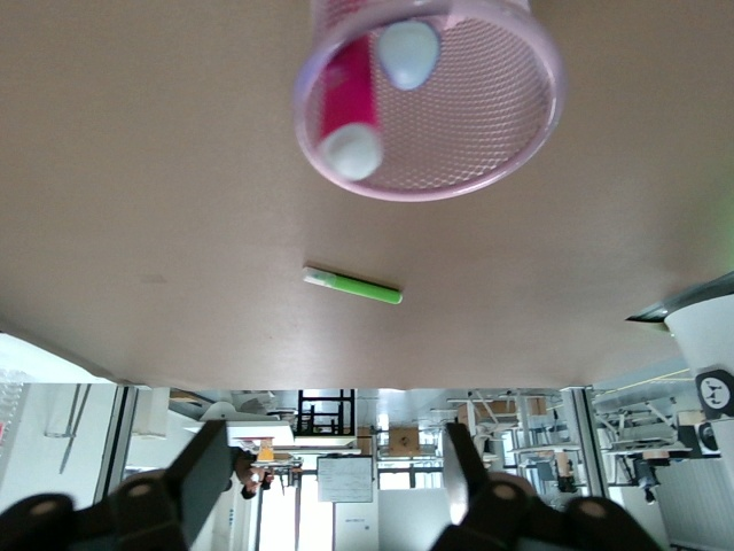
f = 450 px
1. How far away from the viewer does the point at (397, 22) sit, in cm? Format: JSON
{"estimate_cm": 11.5}
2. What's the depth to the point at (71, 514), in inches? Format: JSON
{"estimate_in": 4.1}
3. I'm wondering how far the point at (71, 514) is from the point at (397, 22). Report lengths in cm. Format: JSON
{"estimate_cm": 14.6}
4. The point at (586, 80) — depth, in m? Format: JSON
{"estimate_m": 0.251}
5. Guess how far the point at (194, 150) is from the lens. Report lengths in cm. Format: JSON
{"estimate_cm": 30.1}
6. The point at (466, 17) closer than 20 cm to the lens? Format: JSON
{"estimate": true}
